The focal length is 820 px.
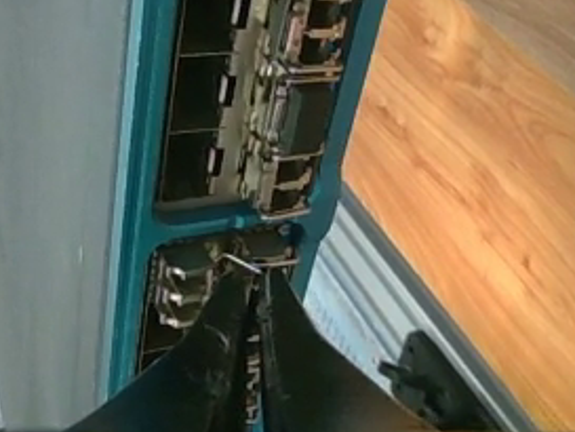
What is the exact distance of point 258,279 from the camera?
134mm

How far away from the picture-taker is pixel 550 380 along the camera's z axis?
51.5cm

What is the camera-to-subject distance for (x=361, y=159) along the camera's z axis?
687mm

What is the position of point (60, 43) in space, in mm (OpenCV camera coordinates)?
(-47, -35, 164)

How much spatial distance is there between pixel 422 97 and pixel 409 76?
0.021m

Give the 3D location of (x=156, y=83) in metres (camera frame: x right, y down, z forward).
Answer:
(-0.020, -0.020, 0.122)

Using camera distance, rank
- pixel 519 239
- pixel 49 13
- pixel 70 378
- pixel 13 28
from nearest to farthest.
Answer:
pixel 49 13 → pixel 70 378 → pixel 13 28 → pixel 519 239

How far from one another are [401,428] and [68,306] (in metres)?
0.126

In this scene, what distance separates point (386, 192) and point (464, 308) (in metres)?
0.118

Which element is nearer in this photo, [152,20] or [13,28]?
[152,20]

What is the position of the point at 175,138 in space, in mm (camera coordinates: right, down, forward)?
(-18, -13, 134)

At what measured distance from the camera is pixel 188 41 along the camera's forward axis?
0.123 m

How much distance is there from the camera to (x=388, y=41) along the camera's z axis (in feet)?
2.045

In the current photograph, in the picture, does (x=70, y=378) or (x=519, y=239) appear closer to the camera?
(x=70, y=378)

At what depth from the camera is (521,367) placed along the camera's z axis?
538mm

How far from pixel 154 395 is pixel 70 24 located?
0.091 m

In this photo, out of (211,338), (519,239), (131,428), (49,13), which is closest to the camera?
(131,428)

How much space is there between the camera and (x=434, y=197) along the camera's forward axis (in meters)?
0.599

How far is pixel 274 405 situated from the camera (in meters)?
0.088

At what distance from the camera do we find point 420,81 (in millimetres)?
594

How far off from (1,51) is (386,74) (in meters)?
0.426

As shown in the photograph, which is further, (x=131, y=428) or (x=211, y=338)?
(x=211, y=338)

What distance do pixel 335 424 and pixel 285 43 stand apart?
63mm
